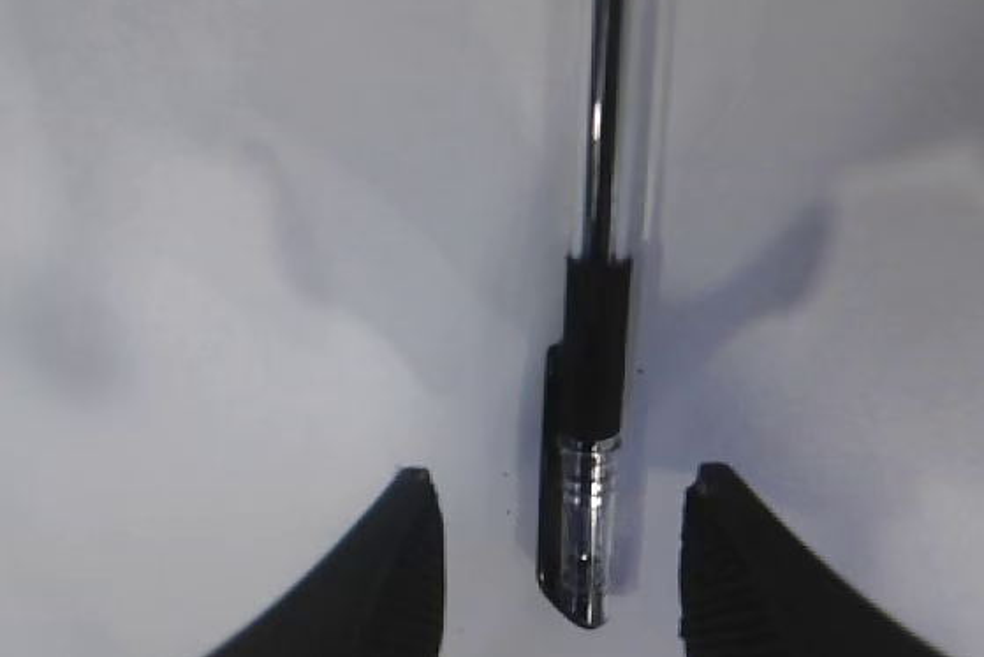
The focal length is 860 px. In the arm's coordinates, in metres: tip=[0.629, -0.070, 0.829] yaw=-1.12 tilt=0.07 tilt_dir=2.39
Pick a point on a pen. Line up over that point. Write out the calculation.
Pen: at (595, 363)
Spot straight below the gripper: (565, 410)
Gap right in the picture ≈ 0.005 m
Gap up in the picture ≈ 0.008 m
Picture right, in the arm's axes = (cos(yaw), sin(yaw)) = (cos(-1.12), sin(-1.12)) = (0.436, -0.900)
Picture up, in the arm's axes = (-sin(yaw), cos(yaw)) = (0.900, 0.436)
Move = gap right · picture right + gap up · picture up = 0.005 · (0.436, -0.900) + 0.008 · (0.900, 0.436) = (0.009, -0.001) m
New position = tip + move = (0.629, -0.070) + (0.009, -0.001) = (0.638, -0.071) m
Distance to move = √(0.009² + (-0.001)²) = 0.009 m
Lined up already (within 0.02 m)? 0.009 < 0.02, so yes
